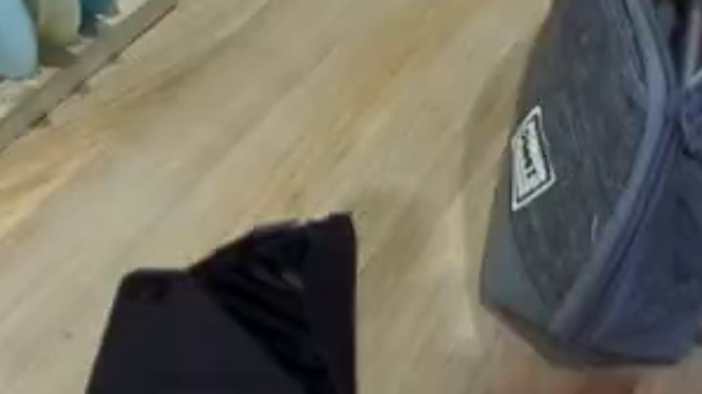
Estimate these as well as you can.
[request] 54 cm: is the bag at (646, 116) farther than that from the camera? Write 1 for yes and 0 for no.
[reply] 0
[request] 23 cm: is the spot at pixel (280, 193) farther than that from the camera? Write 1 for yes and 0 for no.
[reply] 1
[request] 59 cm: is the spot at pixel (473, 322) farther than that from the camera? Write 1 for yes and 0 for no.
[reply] 0
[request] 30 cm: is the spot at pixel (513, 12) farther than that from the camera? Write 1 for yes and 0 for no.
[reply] 1
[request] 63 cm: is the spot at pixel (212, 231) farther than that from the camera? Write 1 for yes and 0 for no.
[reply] 0
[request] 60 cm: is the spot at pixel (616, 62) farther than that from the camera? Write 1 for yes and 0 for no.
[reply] 0
